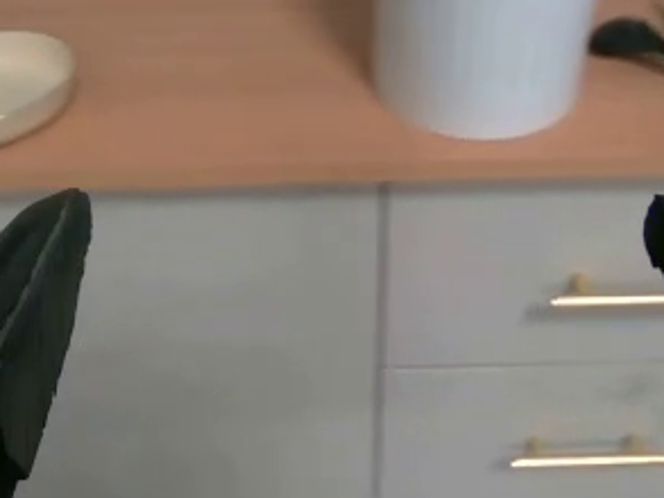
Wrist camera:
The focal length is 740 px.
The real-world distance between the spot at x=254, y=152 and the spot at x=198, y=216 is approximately 2.7 inches.
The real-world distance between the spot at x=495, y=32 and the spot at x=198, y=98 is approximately 8.8 inches.
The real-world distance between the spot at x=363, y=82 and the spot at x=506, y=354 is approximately 10.6 inches.
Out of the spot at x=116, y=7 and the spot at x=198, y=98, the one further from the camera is the spot at x=116, y=7.
